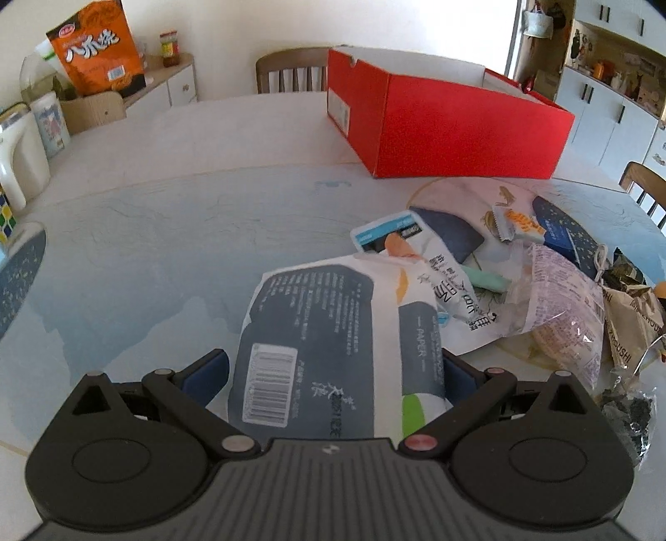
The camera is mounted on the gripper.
Of the surface at (385,89) and the surface at (296,300), the more remote from the camera is the surface at (385,89).
Of the surface at (95,400) and the surface at (381,348), the camera is farther from the surface at (381,348).
From where the picture was taken, the surface at (273,98) is about 49 centimeters away.
